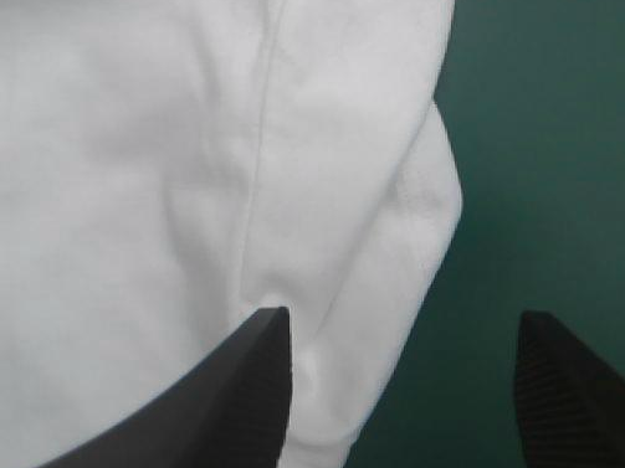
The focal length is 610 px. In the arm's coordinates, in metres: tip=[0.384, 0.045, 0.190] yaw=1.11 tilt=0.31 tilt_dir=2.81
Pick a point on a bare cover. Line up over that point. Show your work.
Bare cover: pixel (342, 109)
Spot straight below the gripper: (410, 271)
Offset right in the image ≈ -0.024 m
Offset up in the image ≈ 0.055 m
Image right, in the arm's axes = (cos(yaw), sin(yaw)) = (cos(1.11), sin(1.11)) = (0.445, 0.896)
Image up, in the arm's axes = (-sin(yaw), cos(yaw)) = (-0.896, 0.445)
Move = offset right × image right + offset up × image up = -0.024 × (0.445, 0.896) + 0.055 × (-0.896, 0.445) = (-0.060, 0.003) m
New position = tip + move = (0.384, 0.045) + (-0.060, 0.003) = (0.324, 0.048) m
Length of the move = √((-0.060)² + 0.003²) = 0.060 m
Lined up to begin with (within 0.02 m)? 0.060 ≥ 0.02, so no
